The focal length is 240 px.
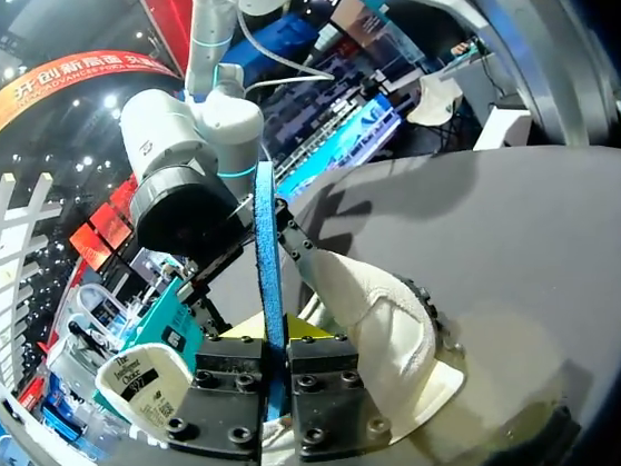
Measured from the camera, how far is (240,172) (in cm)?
34.3

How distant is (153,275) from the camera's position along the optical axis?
5295 millimetres

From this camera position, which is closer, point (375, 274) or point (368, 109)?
point (375, 274)

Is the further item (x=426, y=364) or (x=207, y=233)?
(x=207, y=233)

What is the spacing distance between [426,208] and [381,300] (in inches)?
8.57

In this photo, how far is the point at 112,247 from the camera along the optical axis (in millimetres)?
4655

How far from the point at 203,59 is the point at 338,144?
218.4 cm

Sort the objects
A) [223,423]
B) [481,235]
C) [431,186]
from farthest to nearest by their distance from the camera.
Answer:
[431,186] → [481,235] → [223,423]

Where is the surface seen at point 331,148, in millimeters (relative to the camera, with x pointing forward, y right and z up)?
(2371, 228, 887)

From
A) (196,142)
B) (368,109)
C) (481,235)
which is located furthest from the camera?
(368,109)

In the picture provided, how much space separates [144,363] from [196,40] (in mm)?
528

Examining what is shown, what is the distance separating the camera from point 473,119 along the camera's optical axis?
1478 millimetres

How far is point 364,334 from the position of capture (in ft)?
0.326

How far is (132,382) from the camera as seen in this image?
86 mm

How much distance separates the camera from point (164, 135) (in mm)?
194

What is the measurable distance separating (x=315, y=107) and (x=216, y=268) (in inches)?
126.24

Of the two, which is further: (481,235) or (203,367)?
(481,235)

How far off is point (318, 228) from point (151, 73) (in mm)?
5212

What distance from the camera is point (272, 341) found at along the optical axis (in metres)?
0.088

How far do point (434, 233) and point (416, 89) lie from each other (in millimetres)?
3957

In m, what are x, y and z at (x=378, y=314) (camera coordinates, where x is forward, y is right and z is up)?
(0.101, 0.032, -0.037)

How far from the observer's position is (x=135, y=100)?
0.218 m

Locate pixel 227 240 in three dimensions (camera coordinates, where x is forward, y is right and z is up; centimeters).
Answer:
(19.4, -7.1, -0.7)
